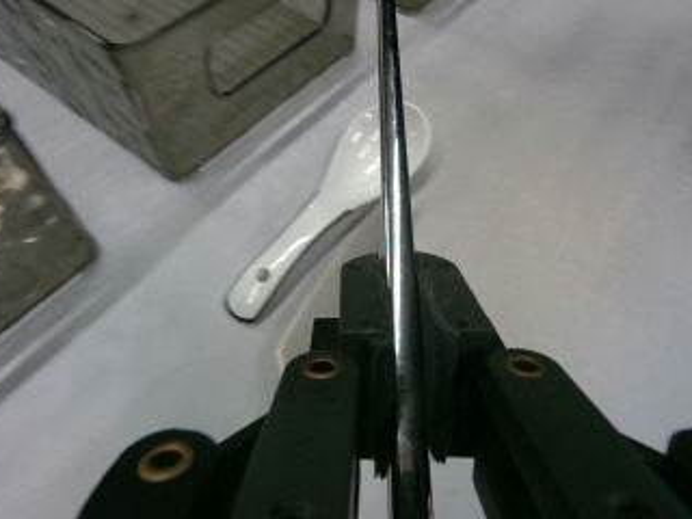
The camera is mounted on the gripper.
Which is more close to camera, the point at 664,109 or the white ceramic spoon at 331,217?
Should be the white ceramic spoon at 331,217.
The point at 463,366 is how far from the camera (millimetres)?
The depth is 77 mm.
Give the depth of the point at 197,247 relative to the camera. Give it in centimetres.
Approximately 22 cm.
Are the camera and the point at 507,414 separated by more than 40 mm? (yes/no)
Yes.
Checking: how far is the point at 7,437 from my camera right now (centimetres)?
Looks like 17 cm.
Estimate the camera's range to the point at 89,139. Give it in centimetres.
About 25 cm from the camera.
